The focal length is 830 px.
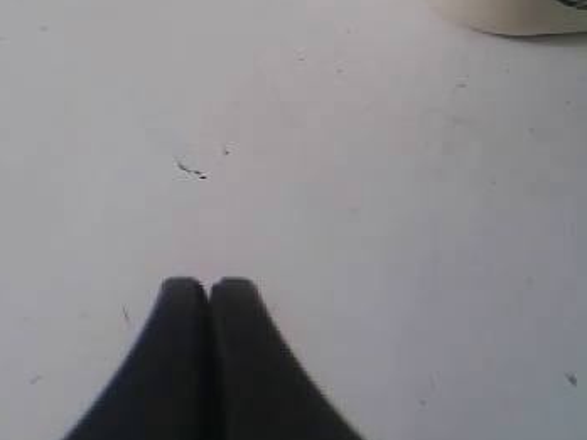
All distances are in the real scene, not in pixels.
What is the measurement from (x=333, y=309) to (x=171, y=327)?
192 millimetres

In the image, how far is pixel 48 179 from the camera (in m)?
0.330

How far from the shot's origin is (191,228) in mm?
313

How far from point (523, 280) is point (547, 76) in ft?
0.368

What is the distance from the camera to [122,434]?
0.260 feet

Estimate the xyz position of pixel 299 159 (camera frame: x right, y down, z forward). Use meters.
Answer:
(0.003, -0.024, 0.337)

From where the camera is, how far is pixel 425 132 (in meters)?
0.347

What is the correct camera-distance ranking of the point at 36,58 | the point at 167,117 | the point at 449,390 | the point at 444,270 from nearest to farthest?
the point at 449,390
the point at 444,270
the point at 167,117
the point at 36,58

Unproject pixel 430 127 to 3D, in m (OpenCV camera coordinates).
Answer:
(0.056, -0.038, 0.349)

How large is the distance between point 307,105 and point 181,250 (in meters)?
0.093

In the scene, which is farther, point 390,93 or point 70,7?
point 70,7

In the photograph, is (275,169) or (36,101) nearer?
(275,169)

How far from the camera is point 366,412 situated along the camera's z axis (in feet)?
0.873

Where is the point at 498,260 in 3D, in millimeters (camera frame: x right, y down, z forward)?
(71, 13, 305)

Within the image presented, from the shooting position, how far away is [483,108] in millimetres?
356

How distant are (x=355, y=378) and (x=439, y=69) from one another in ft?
0.521

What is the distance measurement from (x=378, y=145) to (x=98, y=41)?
0.486ft

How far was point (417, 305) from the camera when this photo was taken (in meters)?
0.291

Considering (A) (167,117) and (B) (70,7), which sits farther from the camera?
(B) (70,7)

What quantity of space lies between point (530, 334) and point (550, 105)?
115 millimetres

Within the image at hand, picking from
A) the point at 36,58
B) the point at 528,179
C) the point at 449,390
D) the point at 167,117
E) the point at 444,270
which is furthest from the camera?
the point at 36,58

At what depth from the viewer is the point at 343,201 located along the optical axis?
0.323m

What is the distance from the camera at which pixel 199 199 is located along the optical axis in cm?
32.3
